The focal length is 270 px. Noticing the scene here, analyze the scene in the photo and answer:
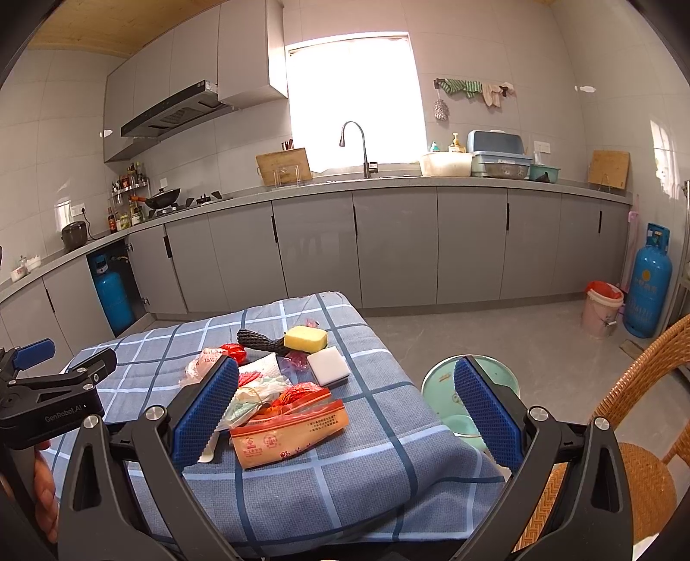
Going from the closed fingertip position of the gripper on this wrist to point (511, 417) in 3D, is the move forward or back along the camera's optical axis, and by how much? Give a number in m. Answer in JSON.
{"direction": "back", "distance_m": 0.064}

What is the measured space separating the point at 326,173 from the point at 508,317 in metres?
1.52

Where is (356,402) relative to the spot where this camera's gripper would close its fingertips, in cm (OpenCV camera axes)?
(1.5, 14.4, 24.6)

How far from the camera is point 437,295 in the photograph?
1.43 meters

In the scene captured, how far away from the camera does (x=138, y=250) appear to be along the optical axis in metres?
1.51

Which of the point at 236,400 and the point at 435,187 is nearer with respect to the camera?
the point at 236,400

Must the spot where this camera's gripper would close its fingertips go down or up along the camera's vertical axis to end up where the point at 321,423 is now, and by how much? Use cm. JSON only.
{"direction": "down", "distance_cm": 14.3}

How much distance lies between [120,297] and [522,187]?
2.75 m

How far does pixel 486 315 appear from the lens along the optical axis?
1404 millimetres

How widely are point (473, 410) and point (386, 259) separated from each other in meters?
1.31

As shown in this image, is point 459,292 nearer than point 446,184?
No

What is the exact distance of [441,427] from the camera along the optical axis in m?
0.31

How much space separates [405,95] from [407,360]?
1699mm

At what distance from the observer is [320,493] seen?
236 millimetres

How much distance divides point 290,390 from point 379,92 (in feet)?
6.21

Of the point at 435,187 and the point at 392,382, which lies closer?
the point at 392,382

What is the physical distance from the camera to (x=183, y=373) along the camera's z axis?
45.4 cm

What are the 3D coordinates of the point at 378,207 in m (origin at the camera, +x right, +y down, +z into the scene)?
(0.161, -0.375, 1.279)

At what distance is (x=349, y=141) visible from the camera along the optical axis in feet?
5.37

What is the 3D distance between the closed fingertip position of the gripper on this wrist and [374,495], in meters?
0.24

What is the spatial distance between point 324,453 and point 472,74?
7.311ft

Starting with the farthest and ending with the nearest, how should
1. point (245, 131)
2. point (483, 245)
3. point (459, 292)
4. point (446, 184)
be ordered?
1. point (245, 131)
2. point (459, 292)
3. point (483, 245)
4. point (446, 184)

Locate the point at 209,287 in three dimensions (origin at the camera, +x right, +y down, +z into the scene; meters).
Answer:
(-0.885, 0.027, 1.569)

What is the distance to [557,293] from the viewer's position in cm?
133.3

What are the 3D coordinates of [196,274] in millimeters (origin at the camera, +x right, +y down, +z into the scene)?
(-976, -60, 1539)

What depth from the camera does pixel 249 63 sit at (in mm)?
1166

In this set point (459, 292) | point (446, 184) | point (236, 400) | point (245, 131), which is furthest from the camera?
point (245, 131)
